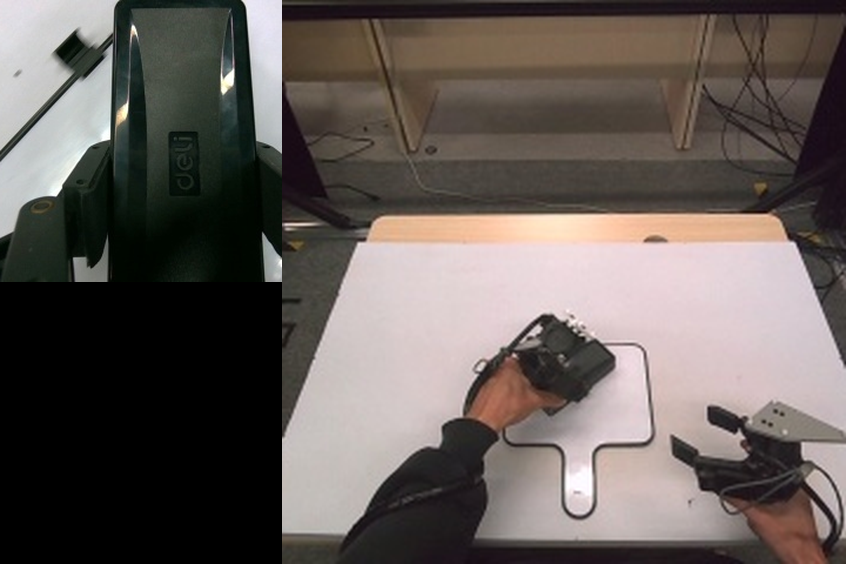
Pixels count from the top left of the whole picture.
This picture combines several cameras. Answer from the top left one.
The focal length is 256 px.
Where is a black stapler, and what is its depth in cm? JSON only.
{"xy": [179, 134], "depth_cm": 8.0}
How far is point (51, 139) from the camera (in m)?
0.119
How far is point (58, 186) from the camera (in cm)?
11.5
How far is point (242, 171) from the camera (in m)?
0.078
